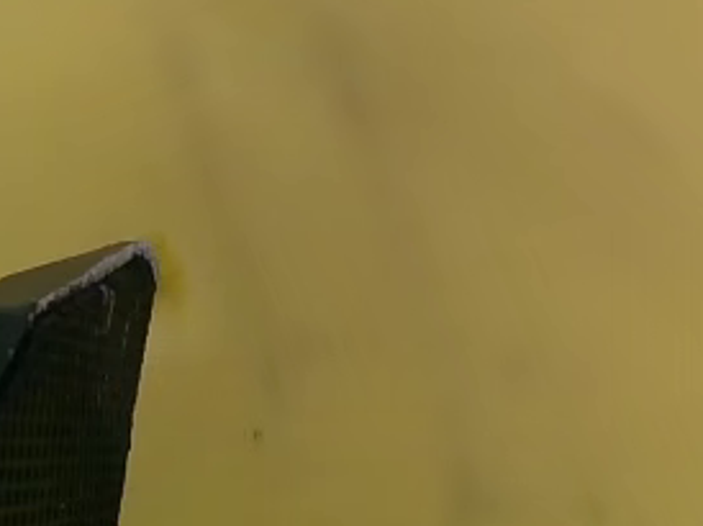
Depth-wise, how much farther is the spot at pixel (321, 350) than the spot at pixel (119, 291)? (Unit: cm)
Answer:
7.4 cm
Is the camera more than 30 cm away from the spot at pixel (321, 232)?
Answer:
No
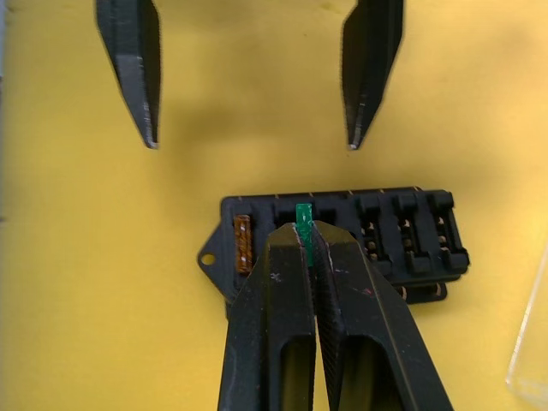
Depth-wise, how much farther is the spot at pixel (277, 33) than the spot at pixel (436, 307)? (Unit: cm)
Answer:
3.6 cm
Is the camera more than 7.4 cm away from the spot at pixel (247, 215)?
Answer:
Yes
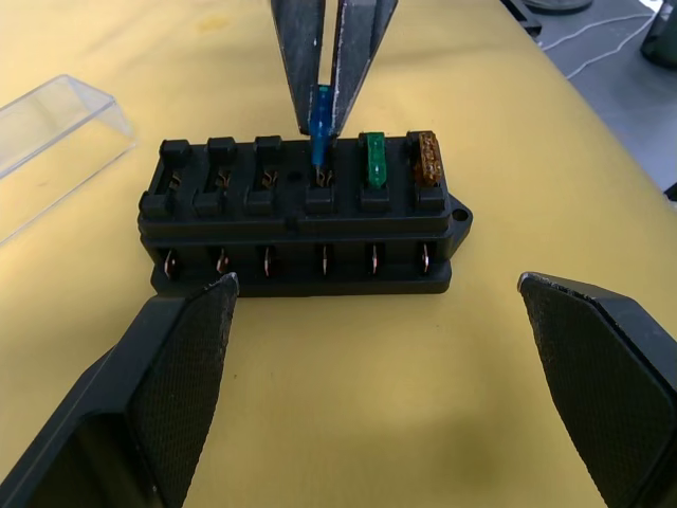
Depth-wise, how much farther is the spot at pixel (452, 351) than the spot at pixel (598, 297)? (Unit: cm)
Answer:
4.0 cm
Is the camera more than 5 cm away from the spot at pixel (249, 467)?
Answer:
Yes
